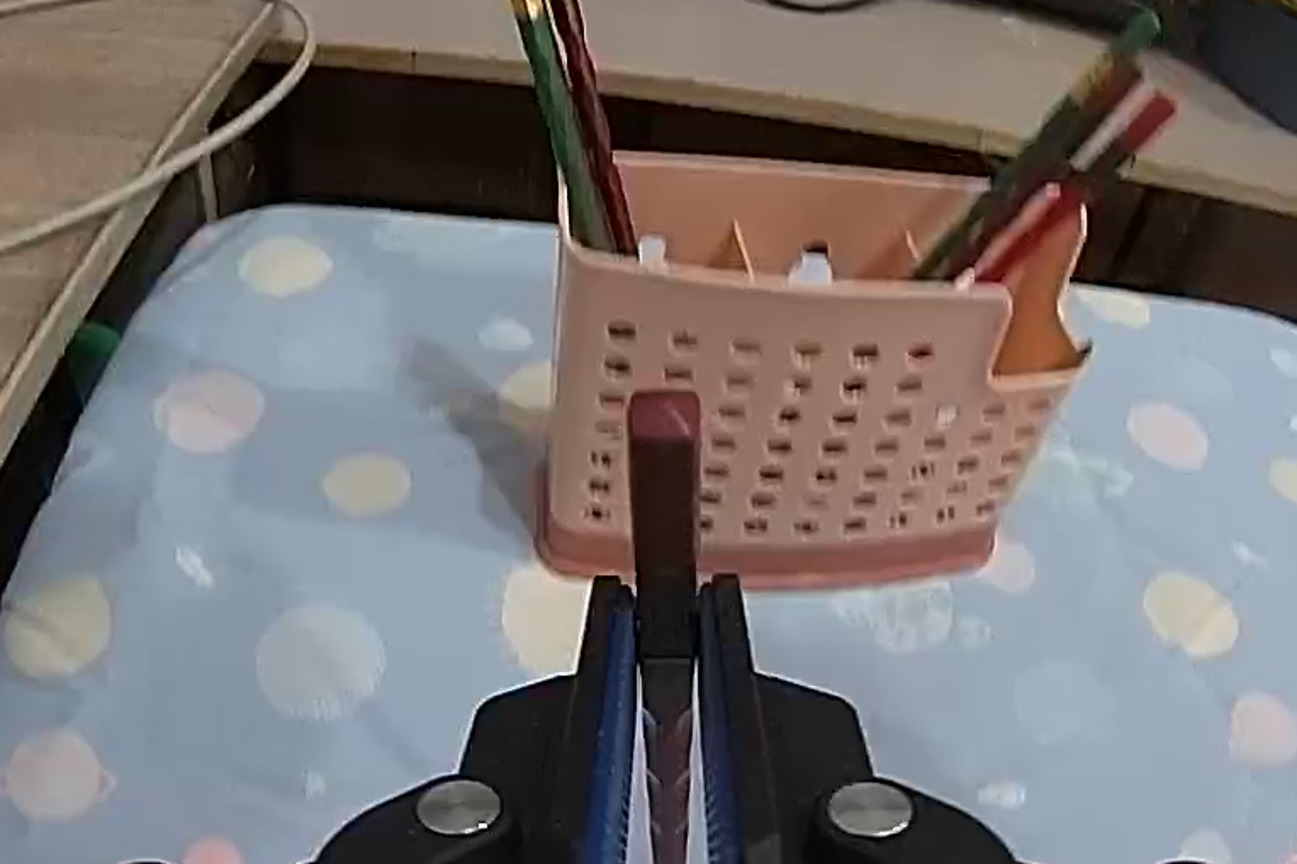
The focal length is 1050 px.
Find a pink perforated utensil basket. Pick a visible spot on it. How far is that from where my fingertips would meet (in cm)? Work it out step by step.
Where the fingertips would meet: at (663, 603), depth ~ 13.1 cm
Pink perforated utensil basket: at (875, 421), depth ~ 33.9 cm
Ahead = object depth - fingertip depth = 33.9 - 13.1 = 20.8 cm
Right of the fingertips ~ 6.9 cm
Down from the fingertips ~ -0.5 cm
Distance = sqrt(ahead**2 + right**2 + down**2) = sqrt(20.8**2 + 6.9**2 + (-0.5)**2) = 21.9 cm
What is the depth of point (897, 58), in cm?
69.4
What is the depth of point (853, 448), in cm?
34.6
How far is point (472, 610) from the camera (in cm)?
36.2
